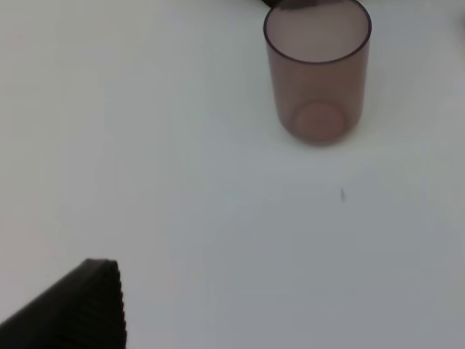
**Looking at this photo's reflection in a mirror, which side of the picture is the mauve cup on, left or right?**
left

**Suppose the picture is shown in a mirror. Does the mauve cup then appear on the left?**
yes

